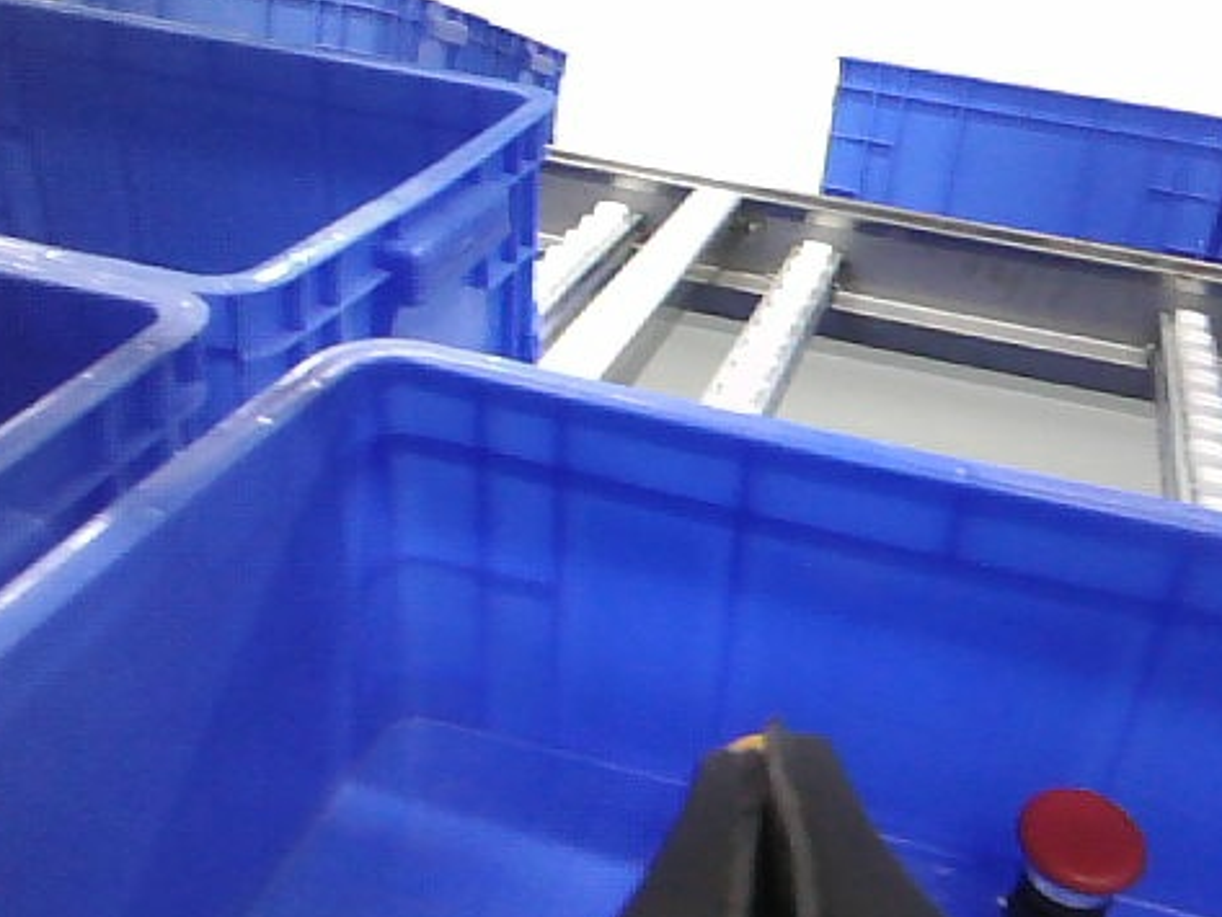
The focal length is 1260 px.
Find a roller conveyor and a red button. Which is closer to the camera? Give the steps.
Roller conveyor: at (776, 319), depth: about 84.6 cm
Red button: at (1078, 845), depth: about 37.1 cm
Depths: 37.1 < 84.6
Closer to the camera: red button
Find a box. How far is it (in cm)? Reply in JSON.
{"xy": [572, 406], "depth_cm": 40.2}
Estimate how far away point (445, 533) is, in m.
0.440
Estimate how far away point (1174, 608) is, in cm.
38.4
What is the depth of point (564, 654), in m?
0.456
